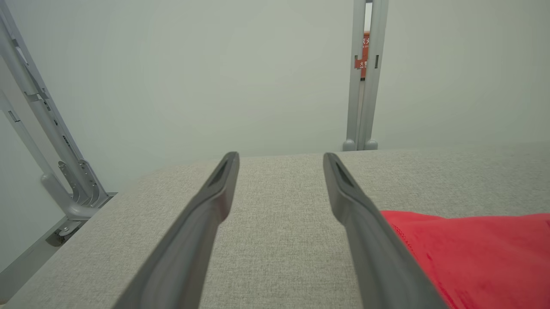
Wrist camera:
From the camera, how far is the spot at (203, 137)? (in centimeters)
Roughly 73.3 cm
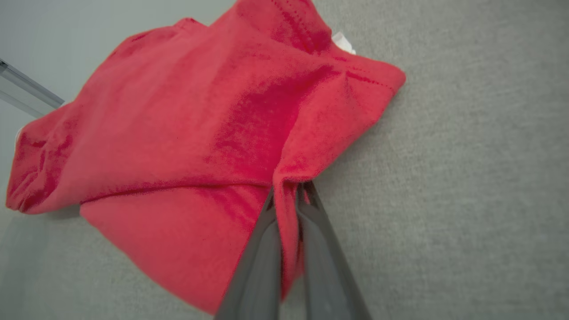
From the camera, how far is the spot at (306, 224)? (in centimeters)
Roughly 7.3 cm
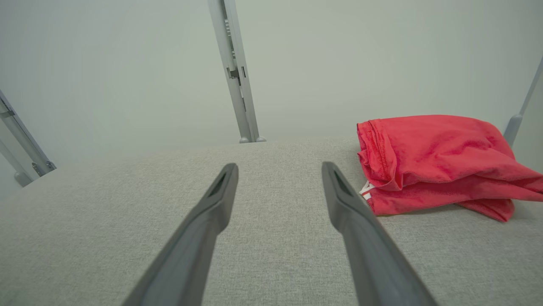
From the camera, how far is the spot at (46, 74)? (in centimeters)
Roughly 78.5 cm
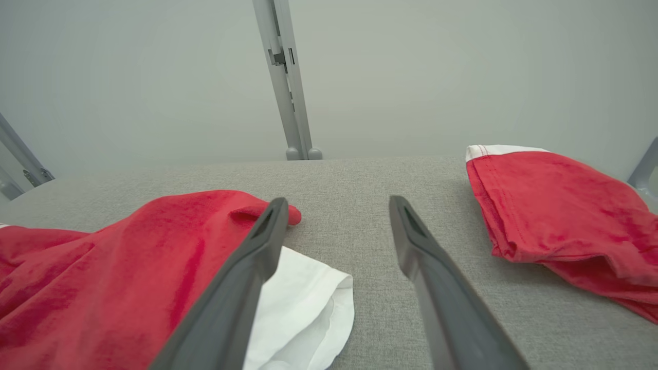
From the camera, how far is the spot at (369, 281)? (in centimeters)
Roughly 22.6 cm
